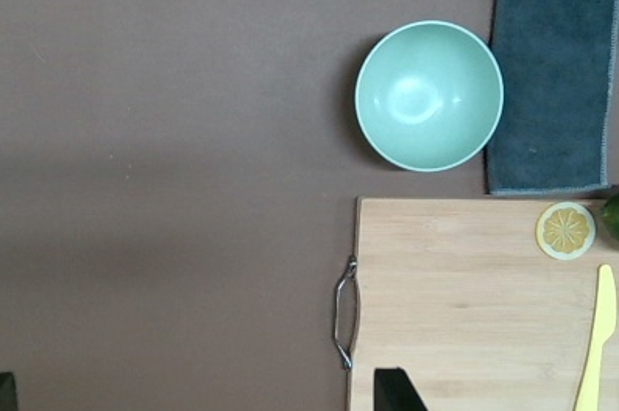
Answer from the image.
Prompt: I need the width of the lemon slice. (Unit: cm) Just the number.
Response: 5.9

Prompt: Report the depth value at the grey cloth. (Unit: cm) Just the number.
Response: 57.9

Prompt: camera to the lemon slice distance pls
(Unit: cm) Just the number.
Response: 58.8

